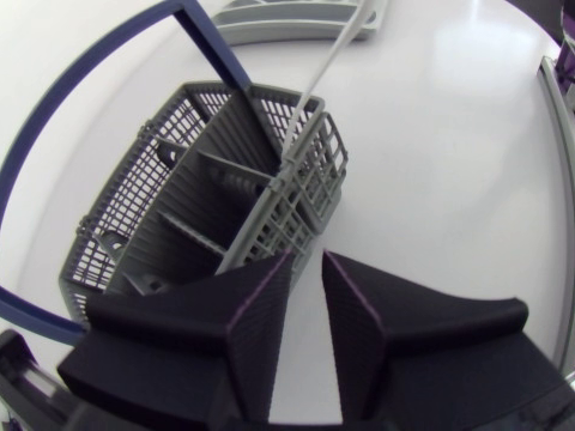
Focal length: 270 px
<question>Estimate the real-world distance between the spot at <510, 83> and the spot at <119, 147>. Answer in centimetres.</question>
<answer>65.2cm</answer>
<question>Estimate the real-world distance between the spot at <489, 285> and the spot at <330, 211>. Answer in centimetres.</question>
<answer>15.9cm</answer>
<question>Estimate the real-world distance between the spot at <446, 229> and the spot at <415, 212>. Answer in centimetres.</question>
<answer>3.3cm</answer>
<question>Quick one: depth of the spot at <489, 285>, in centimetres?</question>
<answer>18.1cm</answer>
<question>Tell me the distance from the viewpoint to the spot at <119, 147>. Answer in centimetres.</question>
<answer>42.5cm</answer>
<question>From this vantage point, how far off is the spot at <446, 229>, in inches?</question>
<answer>8.4in</answer>
